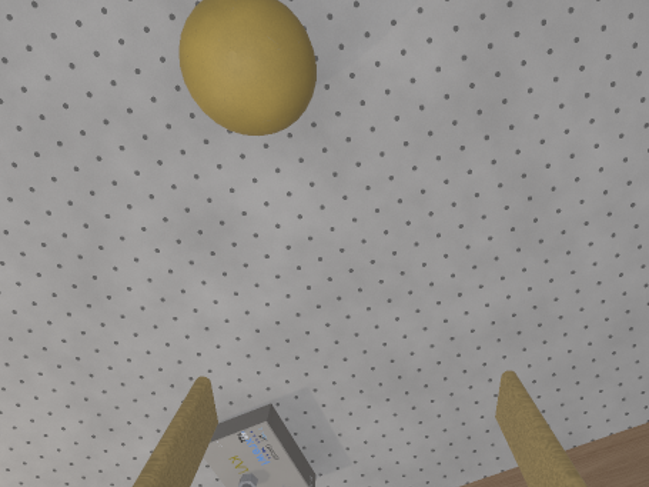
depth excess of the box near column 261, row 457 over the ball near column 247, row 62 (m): 0.124
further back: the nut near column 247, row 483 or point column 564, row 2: nut near column 247, row 483
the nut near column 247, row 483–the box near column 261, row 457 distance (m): 0.022
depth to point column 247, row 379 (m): 0.293
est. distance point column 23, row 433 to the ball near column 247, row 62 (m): 0.345
